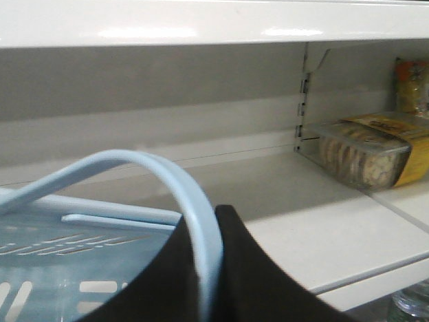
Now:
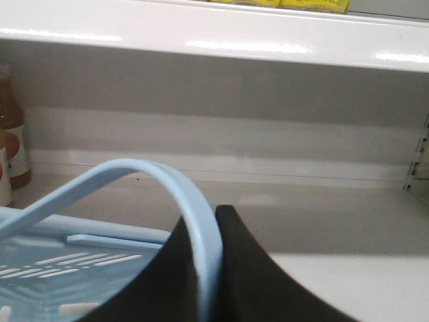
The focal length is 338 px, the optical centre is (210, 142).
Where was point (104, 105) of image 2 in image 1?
out of view
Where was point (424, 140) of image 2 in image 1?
[303, 104]
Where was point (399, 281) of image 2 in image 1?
[298, 233]
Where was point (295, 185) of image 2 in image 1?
[201, 166]
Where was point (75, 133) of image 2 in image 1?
out of view
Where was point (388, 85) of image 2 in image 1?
[266, 59]
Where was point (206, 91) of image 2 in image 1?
[92, 88]
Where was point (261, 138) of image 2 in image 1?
[160, 127]
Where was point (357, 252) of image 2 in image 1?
[262, 216]
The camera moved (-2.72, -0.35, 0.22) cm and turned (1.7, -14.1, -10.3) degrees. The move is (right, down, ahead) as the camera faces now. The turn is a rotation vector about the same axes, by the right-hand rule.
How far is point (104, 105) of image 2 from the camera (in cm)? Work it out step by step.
Match in image 1: out of view, so can't triangulate
Estimated depth ≈ 56.1 cm
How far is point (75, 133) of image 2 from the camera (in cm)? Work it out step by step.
Match in image 1: out of view, so can't triangulate
Estimated depth ≈ 58.0 cm
